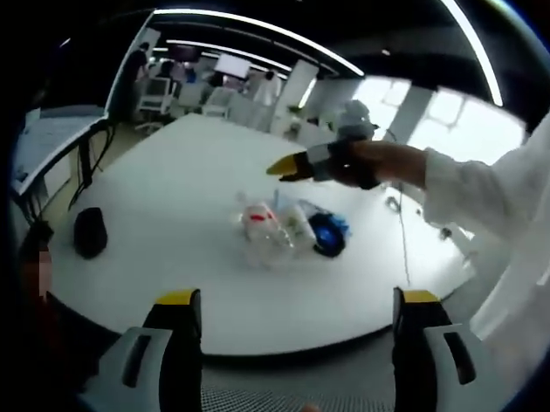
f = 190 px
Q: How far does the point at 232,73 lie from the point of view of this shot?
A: 261.7 centimeters.
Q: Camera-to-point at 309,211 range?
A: 43.9 centimeters.
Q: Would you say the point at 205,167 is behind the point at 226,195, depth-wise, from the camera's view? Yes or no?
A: Yes.
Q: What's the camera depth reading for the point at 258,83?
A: 221.4 centimeters.
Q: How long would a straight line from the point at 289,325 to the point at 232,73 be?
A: 356.0 centimeters.
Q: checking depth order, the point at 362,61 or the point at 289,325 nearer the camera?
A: The point at 289,325.
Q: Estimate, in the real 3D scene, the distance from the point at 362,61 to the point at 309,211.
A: 470.9 centimeters.
